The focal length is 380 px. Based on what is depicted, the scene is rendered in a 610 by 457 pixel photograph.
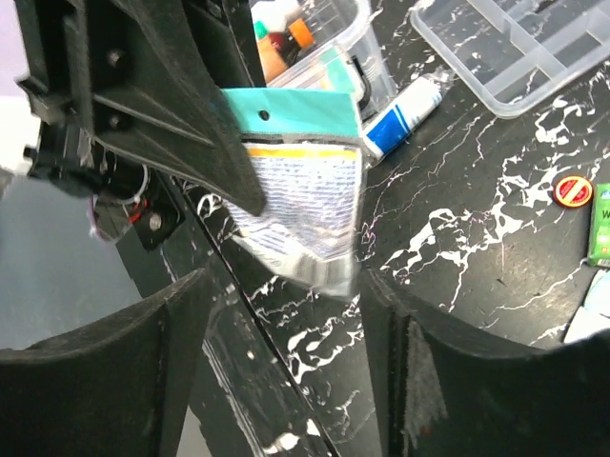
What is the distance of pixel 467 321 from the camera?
0.31 meters

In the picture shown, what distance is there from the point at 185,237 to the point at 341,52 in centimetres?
29.0

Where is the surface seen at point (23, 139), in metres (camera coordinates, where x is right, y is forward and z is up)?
(-0.275, 0.361, 0.090)

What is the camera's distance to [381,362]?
0.368 feet

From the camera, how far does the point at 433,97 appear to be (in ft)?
1.11

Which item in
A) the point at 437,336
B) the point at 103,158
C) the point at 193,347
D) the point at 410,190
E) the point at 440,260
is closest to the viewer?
the point at 437,336

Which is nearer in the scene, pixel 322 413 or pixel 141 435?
pixel 141 435

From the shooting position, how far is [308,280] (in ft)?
0.56

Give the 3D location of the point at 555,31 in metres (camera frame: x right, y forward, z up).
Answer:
(0.218, 0.324, 0.175)

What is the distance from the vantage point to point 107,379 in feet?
0.22

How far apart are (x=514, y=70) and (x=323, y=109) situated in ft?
0.95

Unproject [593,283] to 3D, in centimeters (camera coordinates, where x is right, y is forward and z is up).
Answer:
(21.4, 27.5, -3.8)

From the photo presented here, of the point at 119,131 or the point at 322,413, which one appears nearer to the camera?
the point at 119,131

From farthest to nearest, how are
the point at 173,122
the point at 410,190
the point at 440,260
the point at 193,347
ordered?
the point at 410,190 → the point at 440,260 → the point at 173,122 → the point at 193,347

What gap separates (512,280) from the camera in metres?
0.30

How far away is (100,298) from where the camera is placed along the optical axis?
1.660 ft

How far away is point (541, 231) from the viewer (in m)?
0.30

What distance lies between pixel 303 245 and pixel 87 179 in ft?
1.16

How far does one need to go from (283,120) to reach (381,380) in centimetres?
9.5

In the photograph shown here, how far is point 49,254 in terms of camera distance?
0.58 meters

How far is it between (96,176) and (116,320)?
0.39 m

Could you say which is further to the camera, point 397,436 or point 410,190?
point 410,190

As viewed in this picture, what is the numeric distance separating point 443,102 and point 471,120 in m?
0.03
